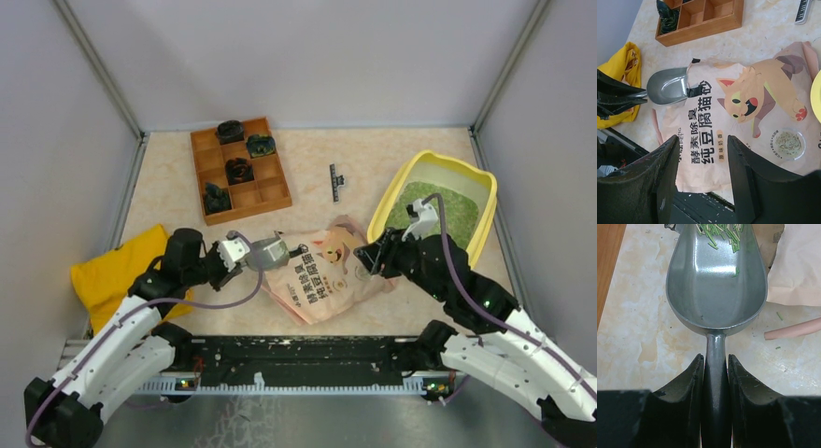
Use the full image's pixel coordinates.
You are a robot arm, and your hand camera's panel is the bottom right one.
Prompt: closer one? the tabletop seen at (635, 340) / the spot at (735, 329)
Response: The spot at (735, 329)

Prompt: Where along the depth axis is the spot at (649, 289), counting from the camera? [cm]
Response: 26.8 cm

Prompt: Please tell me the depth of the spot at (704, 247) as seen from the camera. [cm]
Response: 18.1 cm

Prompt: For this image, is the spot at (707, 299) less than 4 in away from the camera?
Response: No

